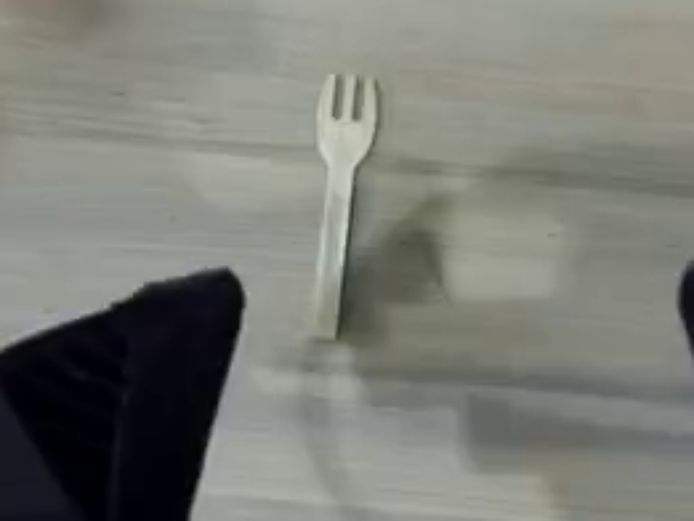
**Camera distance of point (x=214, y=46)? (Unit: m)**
0.419 metres

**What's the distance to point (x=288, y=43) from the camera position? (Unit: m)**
0.416 metres

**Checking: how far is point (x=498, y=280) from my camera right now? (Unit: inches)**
16.1 inches

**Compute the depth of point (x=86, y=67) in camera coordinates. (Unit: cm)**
42.5 centimetres

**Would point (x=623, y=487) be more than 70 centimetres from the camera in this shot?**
no

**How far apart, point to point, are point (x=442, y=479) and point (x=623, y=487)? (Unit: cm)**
7.7 centimetres

